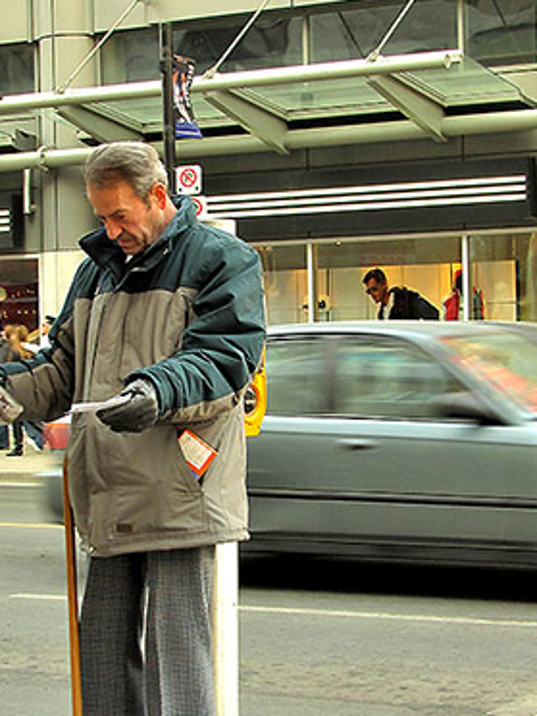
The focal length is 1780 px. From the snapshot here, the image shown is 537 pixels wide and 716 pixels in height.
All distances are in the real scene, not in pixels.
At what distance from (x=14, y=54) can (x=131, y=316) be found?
2236 cm

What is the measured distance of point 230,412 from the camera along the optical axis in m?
5.13

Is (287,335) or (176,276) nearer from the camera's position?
(176,276)

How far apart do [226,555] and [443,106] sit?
727 inches

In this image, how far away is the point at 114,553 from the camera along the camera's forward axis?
16.6 ft

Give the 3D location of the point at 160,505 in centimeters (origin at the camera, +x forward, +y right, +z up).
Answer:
(502, -30, -42)

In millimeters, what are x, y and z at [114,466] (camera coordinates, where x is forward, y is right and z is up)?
(5052, -437, -309)

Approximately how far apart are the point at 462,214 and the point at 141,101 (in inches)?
186

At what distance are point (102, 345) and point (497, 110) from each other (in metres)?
18.7

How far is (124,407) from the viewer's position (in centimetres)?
459

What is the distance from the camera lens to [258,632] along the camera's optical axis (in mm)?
9819

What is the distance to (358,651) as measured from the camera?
30.0ft

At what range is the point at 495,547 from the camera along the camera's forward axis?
10493mm

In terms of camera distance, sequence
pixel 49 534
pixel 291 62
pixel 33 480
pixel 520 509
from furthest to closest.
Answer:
1. pixel 291 62
2. pixel 33 480
3. pixel 49 534
4. pixel 520 509

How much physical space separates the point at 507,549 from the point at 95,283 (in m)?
5.60

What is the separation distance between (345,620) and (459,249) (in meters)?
14.1

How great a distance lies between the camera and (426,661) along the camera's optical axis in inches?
347

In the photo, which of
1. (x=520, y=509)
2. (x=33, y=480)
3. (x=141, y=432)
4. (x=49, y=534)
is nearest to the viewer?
(x=141, y=432)

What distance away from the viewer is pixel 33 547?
44.8 ft

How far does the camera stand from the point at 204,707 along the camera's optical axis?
5.16 meters

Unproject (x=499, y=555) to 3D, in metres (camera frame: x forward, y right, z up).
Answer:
(10.49, 1.36, -1.16)

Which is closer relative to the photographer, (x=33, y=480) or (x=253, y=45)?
(x=33, y=480)

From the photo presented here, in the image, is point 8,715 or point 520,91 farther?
point 520,91
